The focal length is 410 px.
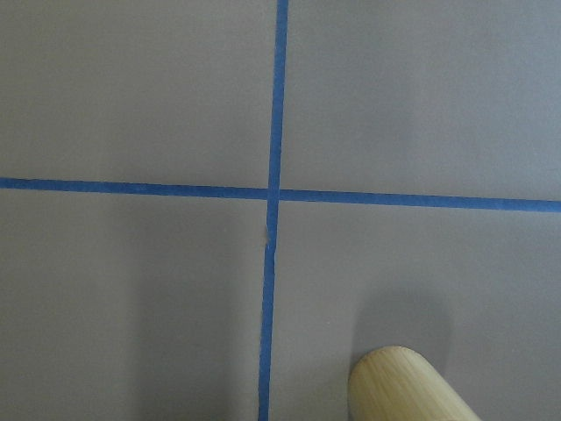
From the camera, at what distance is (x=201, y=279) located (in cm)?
36.7

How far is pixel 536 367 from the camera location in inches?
14.28

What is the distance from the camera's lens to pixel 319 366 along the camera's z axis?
365 mm

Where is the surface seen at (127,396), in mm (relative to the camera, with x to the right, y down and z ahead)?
(-139, 170, 366)

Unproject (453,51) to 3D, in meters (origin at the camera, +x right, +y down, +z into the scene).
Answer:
(0.156, -0.143, 0.367)

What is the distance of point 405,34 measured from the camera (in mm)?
368

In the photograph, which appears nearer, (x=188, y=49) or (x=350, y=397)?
(x=350, y=397)

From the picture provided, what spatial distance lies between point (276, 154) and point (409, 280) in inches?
6.49

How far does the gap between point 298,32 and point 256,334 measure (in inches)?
10.87

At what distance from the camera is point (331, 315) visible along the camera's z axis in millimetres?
365

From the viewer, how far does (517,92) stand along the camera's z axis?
0.37 metres

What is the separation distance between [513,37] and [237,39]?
9.88 inches

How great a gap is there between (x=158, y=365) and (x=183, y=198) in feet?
0.50

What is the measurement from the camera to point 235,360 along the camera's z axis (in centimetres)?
36.5

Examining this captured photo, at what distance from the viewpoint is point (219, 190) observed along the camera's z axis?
1.205 ft

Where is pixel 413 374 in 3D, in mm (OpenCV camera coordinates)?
(98, 123, 301)

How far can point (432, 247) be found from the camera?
0.36 meters

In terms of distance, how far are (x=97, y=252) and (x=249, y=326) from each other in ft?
0.50

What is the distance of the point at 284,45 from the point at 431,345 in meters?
0.30

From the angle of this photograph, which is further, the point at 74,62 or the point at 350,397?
the point at 74,62
